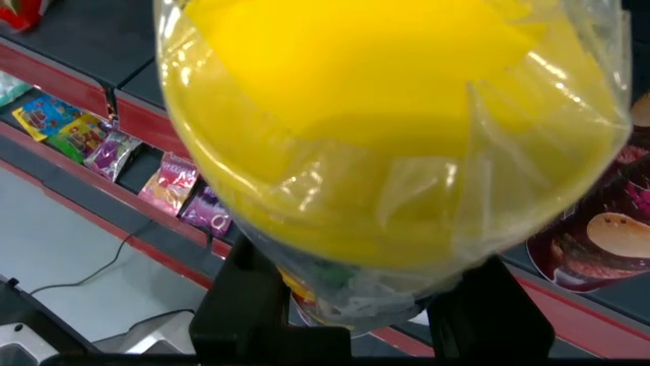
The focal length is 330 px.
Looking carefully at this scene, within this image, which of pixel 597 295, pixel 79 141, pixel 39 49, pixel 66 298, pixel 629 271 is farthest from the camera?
pixel 66 298

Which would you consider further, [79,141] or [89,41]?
[79,141]

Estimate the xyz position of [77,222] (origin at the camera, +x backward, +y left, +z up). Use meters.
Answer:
(-1.218, 0.905, -0.137)

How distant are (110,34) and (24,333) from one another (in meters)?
0.356

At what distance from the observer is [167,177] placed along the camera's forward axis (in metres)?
0.771

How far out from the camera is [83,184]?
121.7 centimetres

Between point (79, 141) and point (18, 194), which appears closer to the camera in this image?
point (79, 141)

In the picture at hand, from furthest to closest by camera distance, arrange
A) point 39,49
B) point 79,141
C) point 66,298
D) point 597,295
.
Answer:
1. point 66,298
2. point 79,141
3. point 39,49
4. point 597,295

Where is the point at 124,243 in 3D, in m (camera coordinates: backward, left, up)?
(-1.184, 0.713, -0.210)

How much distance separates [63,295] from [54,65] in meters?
1.053

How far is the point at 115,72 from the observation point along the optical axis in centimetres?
37.8

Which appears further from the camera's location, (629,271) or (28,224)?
(28,224)

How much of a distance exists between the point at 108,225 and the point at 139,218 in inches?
4.63

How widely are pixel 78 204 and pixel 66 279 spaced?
256mm

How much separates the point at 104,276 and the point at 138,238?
0.589 feet

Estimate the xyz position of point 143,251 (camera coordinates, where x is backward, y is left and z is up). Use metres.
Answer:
(-1.165, 0.633, -0.234)

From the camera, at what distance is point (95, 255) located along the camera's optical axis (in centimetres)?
117.0

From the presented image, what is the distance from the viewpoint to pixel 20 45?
1.311ft

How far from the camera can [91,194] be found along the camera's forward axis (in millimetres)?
1201

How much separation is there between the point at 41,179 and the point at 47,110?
0.530m

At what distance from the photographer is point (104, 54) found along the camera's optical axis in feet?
1.299

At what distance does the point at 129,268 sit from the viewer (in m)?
1.149

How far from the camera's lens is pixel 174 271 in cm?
114.7
